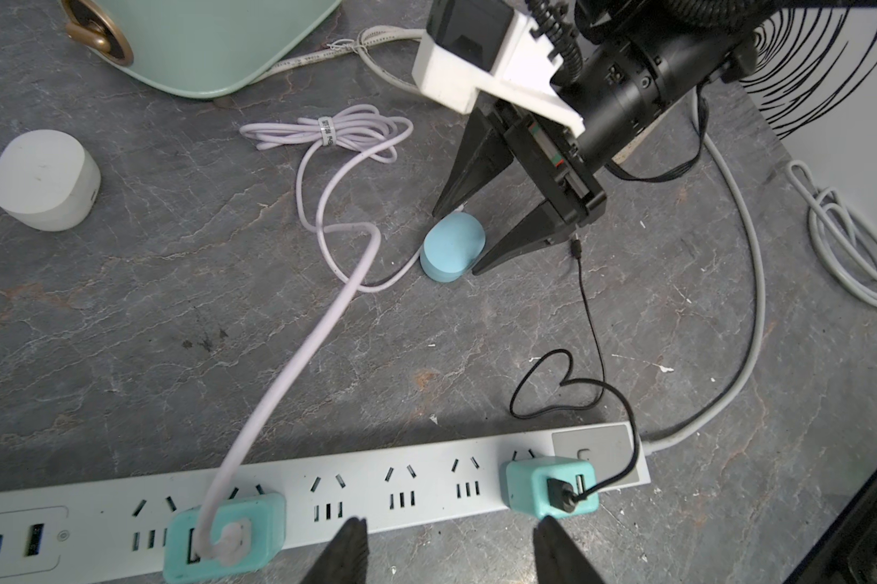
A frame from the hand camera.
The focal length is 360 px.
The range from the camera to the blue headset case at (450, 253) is 28.8cm.
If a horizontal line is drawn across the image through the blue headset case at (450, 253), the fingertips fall below it.
